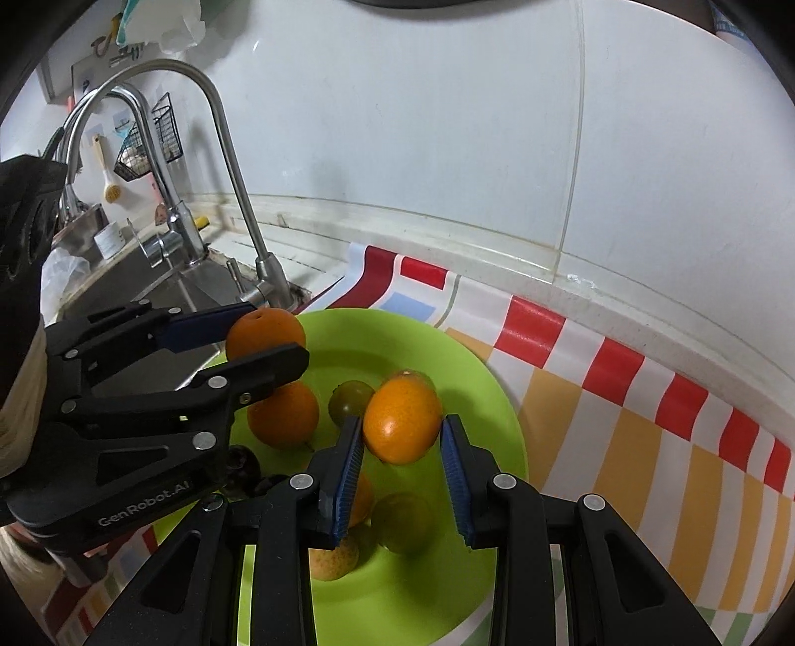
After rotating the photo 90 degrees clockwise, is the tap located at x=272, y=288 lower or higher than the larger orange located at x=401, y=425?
higher
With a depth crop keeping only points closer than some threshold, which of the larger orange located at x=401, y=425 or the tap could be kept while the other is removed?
the larger orange
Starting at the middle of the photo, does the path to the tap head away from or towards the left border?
towards
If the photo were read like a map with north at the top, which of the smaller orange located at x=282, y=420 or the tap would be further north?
the tap
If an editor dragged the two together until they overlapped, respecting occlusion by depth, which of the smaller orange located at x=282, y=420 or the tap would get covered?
the tap
